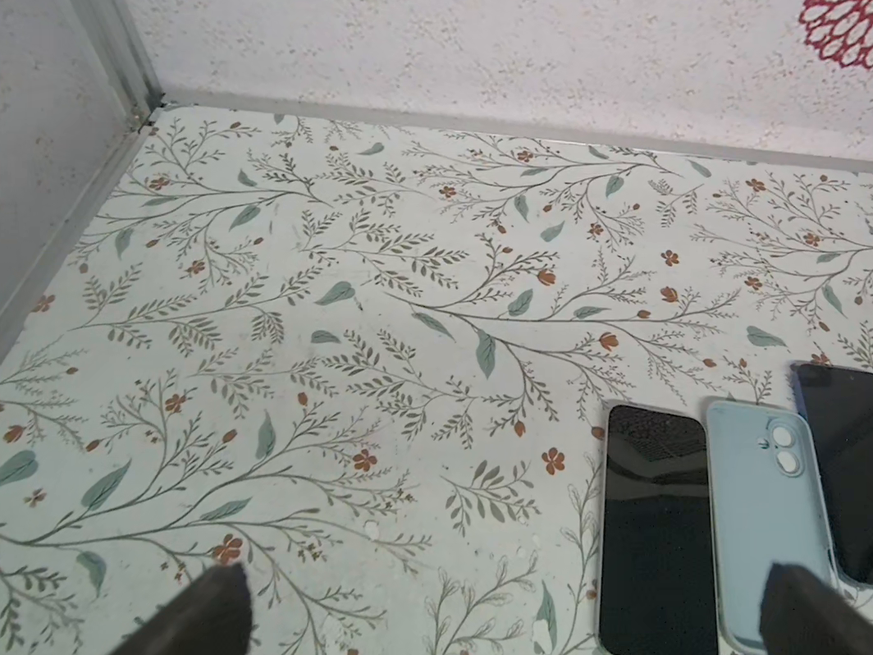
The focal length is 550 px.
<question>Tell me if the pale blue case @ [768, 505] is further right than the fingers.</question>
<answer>yes</answer>
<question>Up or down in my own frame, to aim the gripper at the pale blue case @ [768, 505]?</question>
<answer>down</answer>
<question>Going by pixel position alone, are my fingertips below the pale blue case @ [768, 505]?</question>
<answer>yes</answer>
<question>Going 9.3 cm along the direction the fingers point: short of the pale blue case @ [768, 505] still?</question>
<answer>yes</answer>
